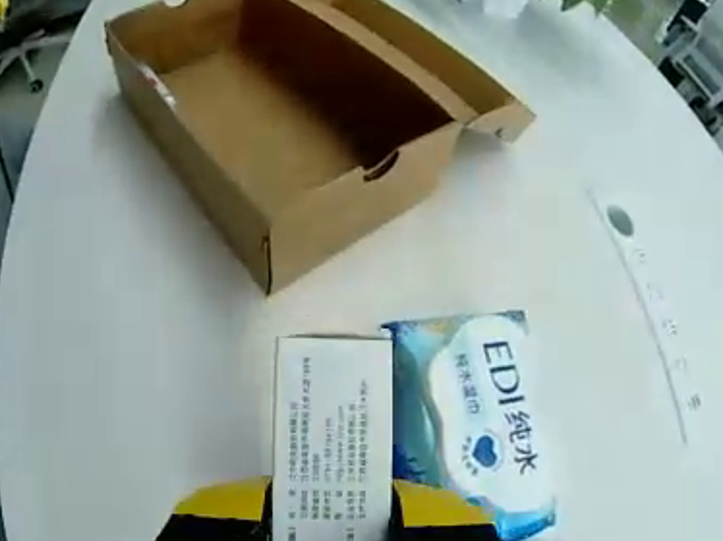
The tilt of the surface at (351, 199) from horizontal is 90 degrees.
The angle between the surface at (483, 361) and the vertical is 84 degrees.
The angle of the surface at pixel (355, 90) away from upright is 3 degrees.
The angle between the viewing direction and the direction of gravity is 30 degrees.
